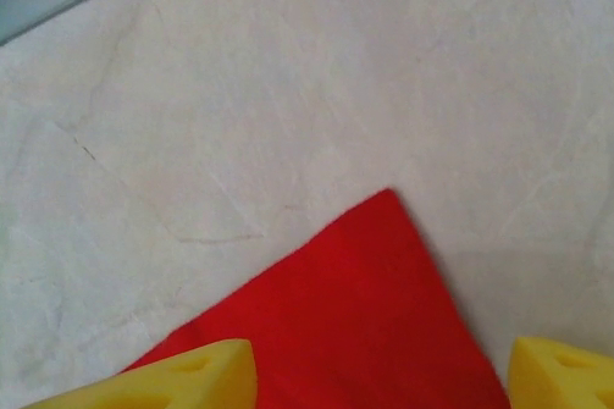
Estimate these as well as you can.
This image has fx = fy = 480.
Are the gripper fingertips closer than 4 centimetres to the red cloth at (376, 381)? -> yes
